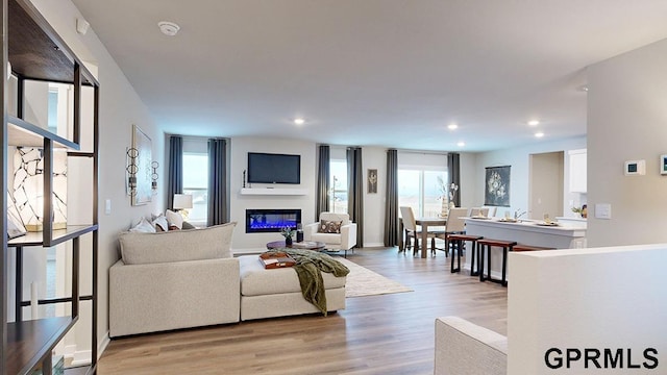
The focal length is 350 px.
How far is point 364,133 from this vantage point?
668 centimetres

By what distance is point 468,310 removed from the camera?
3875 millimetres

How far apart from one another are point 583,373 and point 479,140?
21.9 ft

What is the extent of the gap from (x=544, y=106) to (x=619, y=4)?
2.63 metres

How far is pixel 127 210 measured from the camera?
3.76 m

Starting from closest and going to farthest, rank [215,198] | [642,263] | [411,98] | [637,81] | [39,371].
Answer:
[642,263]
[39,371]
[637,81]
[411,98]
[215,198]

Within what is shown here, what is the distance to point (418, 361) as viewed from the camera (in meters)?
2.68

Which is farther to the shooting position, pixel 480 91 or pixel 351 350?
pixel 480 91

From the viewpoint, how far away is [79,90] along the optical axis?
160cm

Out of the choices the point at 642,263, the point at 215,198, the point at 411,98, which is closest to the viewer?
the point at 642,263

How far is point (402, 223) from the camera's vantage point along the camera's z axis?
7926 millimetres

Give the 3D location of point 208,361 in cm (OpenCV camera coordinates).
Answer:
(-95, 133, 266)

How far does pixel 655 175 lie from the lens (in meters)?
2.57

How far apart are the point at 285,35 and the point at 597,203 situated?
2875 mm

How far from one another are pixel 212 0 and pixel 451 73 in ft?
7.20

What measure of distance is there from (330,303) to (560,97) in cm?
349

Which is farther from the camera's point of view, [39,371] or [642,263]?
[39,371]

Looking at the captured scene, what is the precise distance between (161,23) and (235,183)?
17.2 feet

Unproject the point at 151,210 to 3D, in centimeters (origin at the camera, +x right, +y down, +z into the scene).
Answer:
(-283, 37, 546)

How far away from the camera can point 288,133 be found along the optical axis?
685cm

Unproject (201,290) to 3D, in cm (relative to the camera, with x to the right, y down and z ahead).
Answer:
(-123, 96, 328)

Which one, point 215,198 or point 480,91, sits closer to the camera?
point 480,91

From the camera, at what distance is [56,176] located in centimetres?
192
